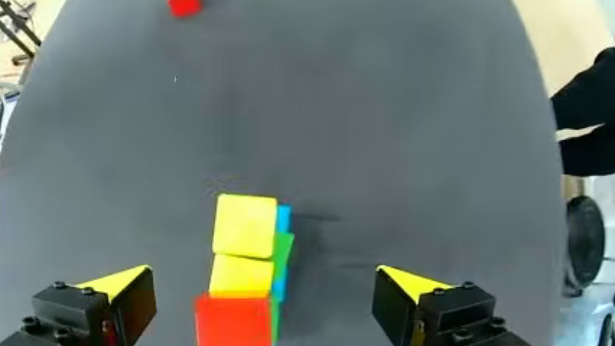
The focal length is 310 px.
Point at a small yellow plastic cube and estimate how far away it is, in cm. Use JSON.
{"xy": [244, 221], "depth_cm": 15.4}
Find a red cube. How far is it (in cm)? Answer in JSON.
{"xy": [184, 0], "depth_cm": 28.4}
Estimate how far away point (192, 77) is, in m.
0.28
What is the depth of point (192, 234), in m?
0.24
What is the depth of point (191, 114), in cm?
26.8
